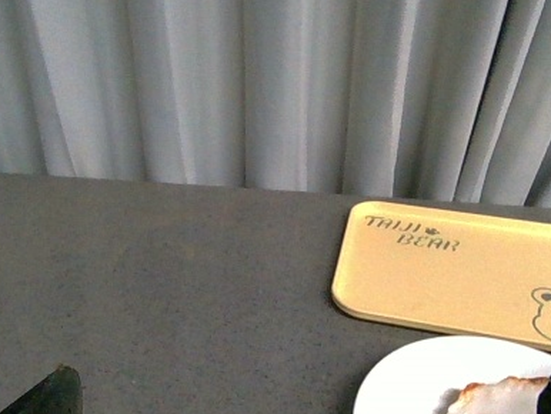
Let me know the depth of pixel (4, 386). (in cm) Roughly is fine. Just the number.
42

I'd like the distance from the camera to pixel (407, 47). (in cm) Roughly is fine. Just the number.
65

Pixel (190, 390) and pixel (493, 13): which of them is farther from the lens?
pixel (493, 13)

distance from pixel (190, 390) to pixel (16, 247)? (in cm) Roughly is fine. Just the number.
30

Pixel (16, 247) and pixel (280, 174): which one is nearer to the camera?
pixel (16, 247)

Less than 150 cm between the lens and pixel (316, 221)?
yes

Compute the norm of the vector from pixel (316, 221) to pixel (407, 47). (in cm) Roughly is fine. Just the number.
22

